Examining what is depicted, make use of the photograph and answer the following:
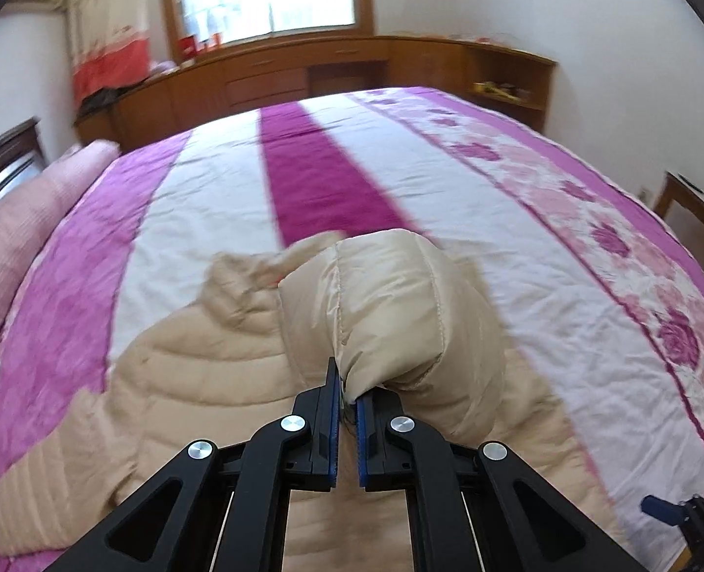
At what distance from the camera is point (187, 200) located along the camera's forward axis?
1.776 ft

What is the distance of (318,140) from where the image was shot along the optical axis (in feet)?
2.260

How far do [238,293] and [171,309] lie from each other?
0.388 feet

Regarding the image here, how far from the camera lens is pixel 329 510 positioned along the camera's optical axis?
17.6cm

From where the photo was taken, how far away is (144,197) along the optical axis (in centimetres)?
59.9

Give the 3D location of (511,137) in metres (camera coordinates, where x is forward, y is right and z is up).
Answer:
(0.690, 0.457, 0.430)

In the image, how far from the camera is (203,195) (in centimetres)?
54.6

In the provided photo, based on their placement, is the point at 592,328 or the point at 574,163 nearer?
the point at 592,328

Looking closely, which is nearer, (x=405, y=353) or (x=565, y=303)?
(x=405, y=353)

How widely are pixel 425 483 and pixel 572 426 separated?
27.0 cm

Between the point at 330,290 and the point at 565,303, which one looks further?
the point at 565,303

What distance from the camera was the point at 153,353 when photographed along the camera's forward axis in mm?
269

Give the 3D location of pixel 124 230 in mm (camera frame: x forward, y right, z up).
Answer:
(498, -493, 123)

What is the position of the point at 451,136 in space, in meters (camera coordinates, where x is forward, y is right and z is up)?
(0.671, 0.256, 0.389)

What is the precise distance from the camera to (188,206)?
0.521 metres

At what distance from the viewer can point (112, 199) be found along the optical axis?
2.141ft

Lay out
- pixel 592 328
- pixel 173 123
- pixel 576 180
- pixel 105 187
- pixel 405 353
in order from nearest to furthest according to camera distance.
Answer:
pixel 405 353 → pixel 592 328 → pixel 576 180 → pixel 105 187 → pixel 173 123

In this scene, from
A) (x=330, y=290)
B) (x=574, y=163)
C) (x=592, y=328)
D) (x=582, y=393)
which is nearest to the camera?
(x=330, y=290)

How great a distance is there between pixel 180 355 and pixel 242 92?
1.841 m

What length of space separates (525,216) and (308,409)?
0.476m

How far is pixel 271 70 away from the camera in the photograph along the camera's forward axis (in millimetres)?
1448

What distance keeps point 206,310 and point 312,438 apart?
0.919ft

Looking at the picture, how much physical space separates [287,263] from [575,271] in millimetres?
396
